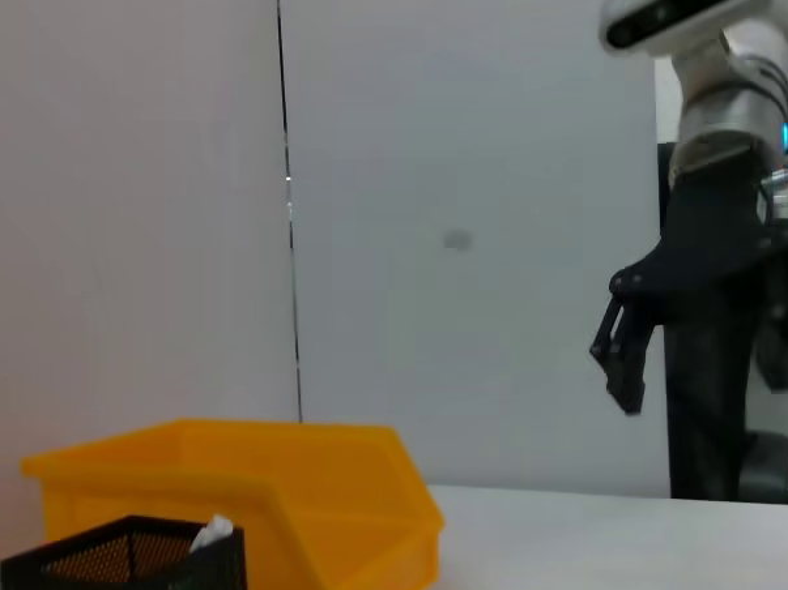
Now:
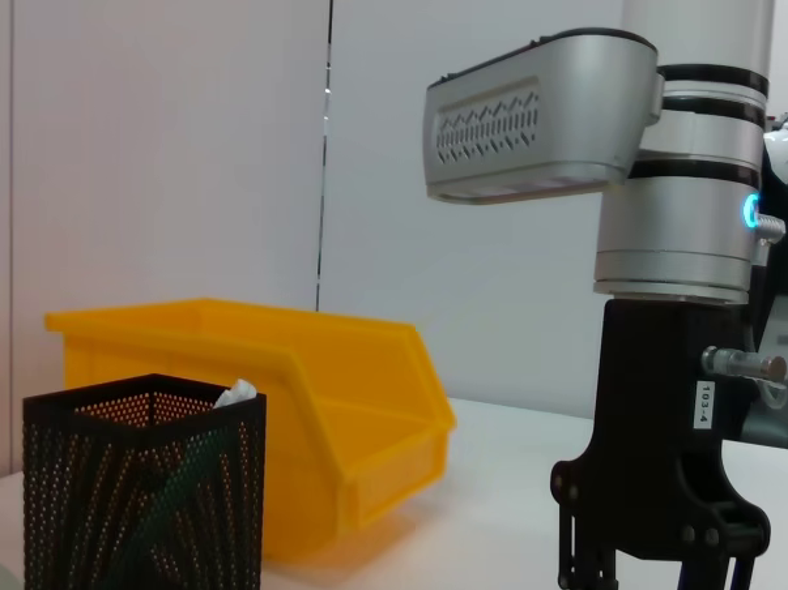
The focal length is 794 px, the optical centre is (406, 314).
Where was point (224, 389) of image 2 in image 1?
[201, 527]
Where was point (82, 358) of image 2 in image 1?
[61, 501]
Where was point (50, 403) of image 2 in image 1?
[29, 561]
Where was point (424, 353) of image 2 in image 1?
[404, 454]
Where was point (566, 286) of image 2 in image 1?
[543, 362]
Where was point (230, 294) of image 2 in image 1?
[211, 407]
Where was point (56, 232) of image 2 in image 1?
[30, 372]
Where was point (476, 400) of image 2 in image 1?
[468, 485]
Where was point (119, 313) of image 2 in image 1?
[96, 449]
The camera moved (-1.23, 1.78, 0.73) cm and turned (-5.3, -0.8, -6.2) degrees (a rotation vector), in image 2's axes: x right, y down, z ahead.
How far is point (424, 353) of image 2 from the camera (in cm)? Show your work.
Same point in image 1: (404, 454)
Lens distortion: small
With the camera's turn undone = (404, 454) rotated by (5.3, 0.8, 6.2) degrees = (404, 379)
Shift in y = 379 - 353 = 26 px
Pixels from centre = 379 - 314 = 65 px
Depth = (focal length × move down - pixels from centre × move ahead) / shift = (794 × 1.78 - 65 × 0.73) / 26 = (1413.32 - 47.45) / 26 = 1365.87 / 26 = 52.5 cm
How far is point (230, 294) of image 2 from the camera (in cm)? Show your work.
Same point in image 1: (211, 407)
Lens distortion: small
With the camera's turn undone = (211, 407) rotated by (5.3, 0.8, 6.2) degrees = (219, 312)
Shift in y = 312 - 294 = 18 px
Pixels from centre = 312 - 314 = -2 px
Depth = (focal length × move down - pixels from centre × move ahead) / shift = (794 × 1.78 - (-2) × 0.73) / 18 = (1413.32 - (-1.46)) / 18 = 1414.78 / 18 = 78.6 cm
